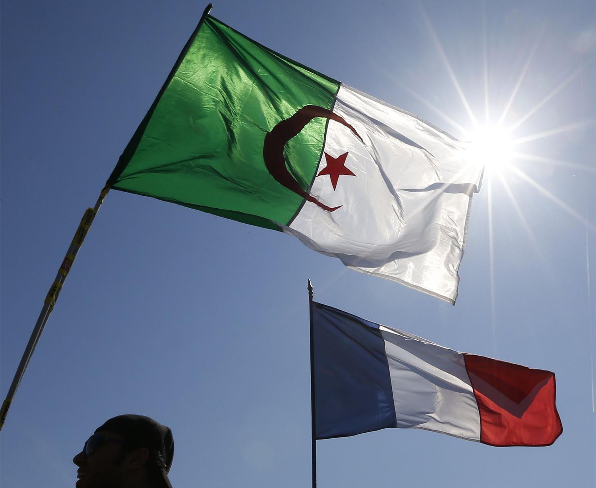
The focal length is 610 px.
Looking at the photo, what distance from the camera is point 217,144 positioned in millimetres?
7137

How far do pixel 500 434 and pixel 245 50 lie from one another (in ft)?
21.1

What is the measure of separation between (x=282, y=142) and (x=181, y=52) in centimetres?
162

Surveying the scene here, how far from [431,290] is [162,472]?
19.3 feet

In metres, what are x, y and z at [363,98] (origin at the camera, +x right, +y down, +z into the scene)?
(0.93, -2.07, 8.74)

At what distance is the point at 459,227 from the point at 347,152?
1.88 metres

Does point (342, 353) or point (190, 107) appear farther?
point (342, 353)

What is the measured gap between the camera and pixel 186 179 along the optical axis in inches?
267

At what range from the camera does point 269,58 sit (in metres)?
7.89

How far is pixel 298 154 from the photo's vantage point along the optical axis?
7.93 m

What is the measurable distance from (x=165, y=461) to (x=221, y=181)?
4.50 meters

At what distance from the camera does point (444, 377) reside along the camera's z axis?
8.99 metres

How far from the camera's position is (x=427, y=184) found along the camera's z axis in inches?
341

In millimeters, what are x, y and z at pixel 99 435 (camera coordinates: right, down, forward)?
(-920, 890, 2855)

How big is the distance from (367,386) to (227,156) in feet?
12.4

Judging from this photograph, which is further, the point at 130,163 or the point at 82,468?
the point at 130,163

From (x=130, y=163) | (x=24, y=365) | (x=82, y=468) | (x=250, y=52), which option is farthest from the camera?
(x=250, y=52)

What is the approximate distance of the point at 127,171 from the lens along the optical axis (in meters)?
6.32

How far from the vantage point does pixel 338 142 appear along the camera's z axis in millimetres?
8367

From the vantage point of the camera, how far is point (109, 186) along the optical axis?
19.7 feet

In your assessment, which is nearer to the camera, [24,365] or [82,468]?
[82,468]

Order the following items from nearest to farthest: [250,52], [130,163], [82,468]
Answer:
[82,468]
[130,163]
[250,52]

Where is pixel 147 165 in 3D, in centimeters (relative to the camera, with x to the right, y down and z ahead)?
(-159, -83, 652)
